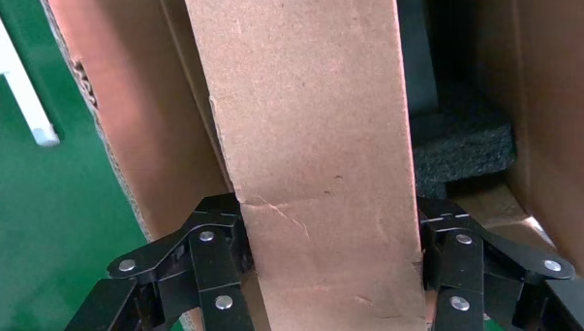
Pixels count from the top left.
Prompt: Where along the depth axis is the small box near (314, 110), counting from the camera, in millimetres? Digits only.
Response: 119

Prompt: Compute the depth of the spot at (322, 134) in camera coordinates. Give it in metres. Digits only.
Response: 0.122

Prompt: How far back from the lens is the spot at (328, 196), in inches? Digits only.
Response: 5.0

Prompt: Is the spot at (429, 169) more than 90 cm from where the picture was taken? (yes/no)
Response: no

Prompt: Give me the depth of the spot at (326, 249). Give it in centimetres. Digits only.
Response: 13.4

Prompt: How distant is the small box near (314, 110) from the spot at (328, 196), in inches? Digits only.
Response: 1.1

